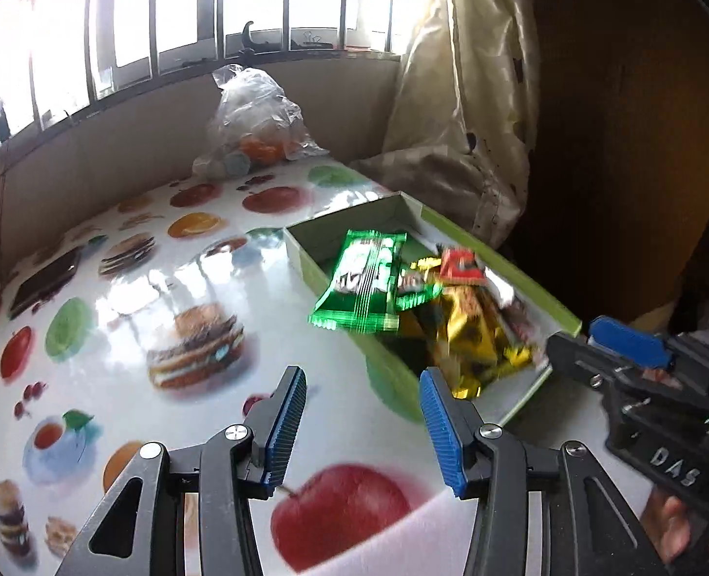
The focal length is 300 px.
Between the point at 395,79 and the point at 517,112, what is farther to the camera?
the point at 395,79

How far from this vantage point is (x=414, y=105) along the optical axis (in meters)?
0.64

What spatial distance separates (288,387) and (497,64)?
2.332ft

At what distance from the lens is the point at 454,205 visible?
0.62m

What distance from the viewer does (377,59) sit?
0.59m

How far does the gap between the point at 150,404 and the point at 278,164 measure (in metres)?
0.45

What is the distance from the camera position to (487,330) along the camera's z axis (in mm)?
193

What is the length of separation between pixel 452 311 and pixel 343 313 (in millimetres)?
77

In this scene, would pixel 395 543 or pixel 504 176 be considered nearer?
pixel 395 543

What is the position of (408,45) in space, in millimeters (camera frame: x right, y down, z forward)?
(132, -617, 565)

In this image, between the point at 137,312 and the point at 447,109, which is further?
the point at 447,109

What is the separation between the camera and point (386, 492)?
0.15m

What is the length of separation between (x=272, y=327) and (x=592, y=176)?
859mm

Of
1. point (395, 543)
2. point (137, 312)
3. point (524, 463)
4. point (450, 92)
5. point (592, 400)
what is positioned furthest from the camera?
point (450, 92)

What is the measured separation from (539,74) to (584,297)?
0.64 metres

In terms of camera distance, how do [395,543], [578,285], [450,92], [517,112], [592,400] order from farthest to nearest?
[578,285] > [450,92] > [517,112] > [592,400] > [395,543]

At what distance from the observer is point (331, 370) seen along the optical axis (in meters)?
0.21

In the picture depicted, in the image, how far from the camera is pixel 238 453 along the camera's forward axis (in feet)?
0.22

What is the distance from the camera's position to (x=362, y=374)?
20.8 centimetres

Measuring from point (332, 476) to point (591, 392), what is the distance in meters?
0.21

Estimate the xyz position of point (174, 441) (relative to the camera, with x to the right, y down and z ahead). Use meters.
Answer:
(-0.125, 0.104, 0.160)

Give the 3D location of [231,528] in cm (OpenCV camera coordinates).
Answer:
(-2.5, 4.8, 4.2)

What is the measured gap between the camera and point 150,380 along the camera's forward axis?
0.19 metres
